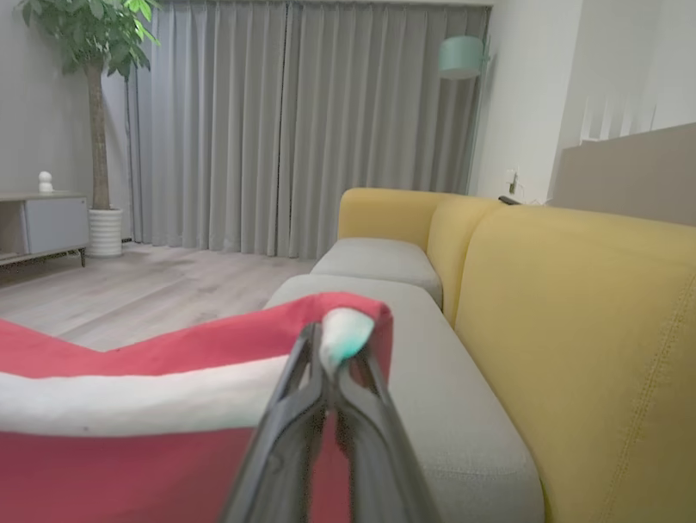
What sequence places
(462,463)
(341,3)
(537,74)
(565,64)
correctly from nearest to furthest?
(462,463), (565,64), (537,74), (341,3)

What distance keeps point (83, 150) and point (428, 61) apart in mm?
2695

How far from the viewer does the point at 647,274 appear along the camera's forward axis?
527mm

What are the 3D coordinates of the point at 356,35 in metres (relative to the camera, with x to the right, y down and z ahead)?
(0.062, -1.744, 3.457)

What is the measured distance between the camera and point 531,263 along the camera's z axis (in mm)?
876

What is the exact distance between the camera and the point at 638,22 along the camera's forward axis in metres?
1.568

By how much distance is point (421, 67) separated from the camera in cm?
344.6

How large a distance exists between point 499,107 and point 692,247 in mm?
2441

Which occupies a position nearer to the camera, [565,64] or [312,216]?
[565,64]

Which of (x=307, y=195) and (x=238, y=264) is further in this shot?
(x=307, y=195)

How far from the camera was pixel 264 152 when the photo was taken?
143.69 inches

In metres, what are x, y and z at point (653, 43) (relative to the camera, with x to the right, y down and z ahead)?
(1.072, -0.763, 1.572)

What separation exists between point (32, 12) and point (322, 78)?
1.963 m

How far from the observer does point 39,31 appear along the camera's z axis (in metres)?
2.661

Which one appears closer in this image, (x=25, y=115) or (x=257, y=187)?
(x=25, y=115)

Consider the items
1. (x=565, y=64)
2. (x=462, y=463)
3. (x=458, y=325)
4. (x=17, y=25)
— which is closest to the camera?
(x=462, y=463)

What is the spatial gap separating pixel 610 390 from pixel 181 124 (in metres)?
3.830

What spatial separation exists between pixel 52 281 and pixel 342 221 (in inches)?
72.04

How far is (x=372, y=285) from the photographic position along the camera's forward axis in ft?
4.726

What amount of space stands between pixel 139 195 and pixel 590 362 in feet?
12.979

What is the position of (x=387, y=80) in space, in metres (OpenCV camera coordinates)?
(0.305, -1.410, 3.484)

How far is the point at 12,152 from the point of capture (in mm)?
2526

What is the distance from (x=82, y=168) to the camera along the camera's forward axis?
3.109 m
